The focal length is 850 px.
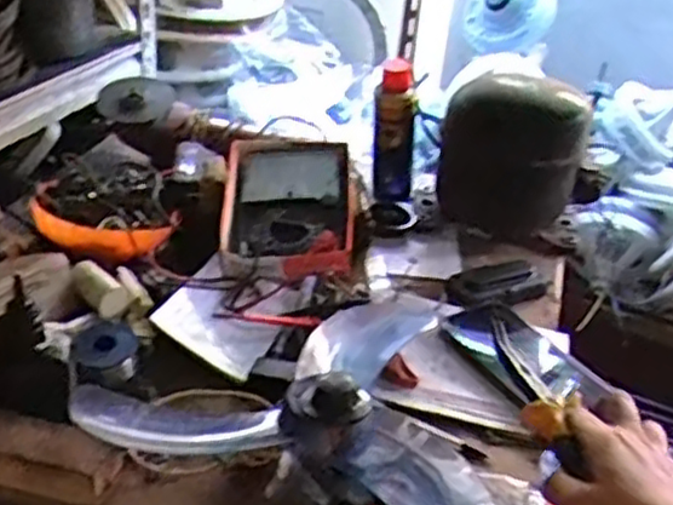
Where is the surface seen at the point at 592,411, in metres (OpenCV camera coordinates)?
(0.168, 0.104, 0.557)

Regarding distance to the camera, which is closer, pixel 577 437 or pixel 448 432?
pixel 577 437

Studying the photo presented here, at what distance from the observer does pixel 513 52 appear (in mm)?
1301

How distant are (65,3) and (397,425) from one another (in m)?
0.704

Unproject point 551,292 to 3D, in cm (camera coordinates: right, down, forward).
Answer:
(22.5, 4.2, 88.8)

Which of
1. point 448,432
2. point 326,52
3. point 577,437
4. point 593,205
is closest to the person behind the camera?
point 577,437

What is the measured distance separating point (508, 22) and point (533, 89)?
45.7 cm

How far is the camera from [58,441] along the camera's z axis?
23.77 inches

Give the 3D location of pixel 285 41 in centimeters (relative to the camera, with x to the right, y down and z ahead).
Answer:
(-8.0, -32.7, 131.1)

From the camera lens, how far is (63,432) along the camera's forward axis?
0.609 metres

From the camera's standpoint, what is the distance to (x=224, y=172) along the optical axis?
880mm

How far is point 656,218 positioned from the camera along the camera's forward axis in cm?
111.8

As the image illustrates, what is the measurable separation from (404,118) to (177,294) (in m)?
0.341

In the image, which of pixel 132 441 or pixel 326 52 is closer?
pixel 132 441

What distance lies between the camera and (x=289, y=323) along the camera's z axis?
76.2cm

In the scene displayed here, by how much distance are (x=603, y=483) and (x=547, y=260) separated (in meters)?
0.453

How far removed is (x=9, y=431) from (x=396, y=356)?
1.034 feet

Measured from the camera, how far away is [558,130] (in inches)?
34.04

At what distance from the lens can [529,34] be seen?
1.286m

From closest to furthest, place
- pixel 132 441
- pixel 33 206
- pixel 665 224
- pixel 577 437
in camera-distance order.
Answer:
pixel 577 437, pixel 132 441, pixel 33 206, pixel 665 224

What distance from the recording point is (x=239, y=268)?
2.672ft

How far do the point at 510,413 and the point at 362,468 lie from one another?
0.540ft

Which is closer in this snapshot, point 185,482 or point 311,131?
point 185,482
